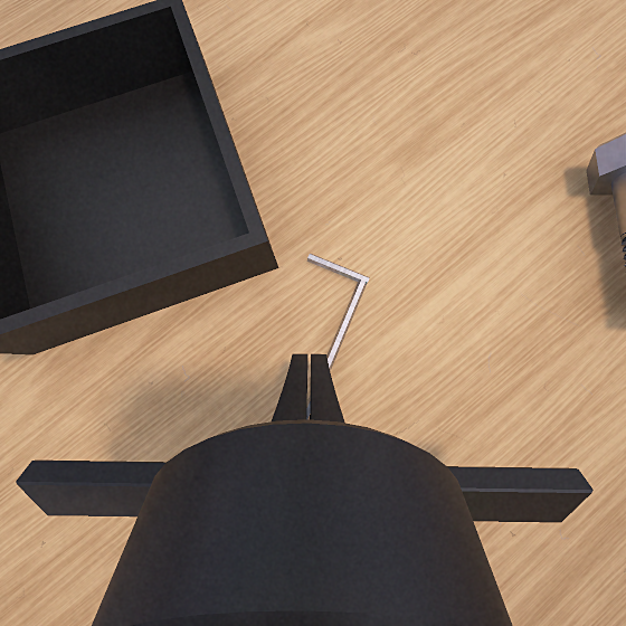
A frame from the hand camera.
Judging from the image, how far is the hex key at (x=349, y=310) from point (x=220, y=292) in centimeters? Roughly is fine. 6 centimetres.
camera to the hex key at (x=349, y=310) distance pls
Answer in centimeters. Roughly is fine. 14 centimetres.
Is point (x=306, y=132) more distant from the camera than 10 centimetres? Yes.
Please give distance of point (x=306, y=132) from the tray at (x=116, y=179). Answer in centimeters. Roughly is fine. 10 centimetres.
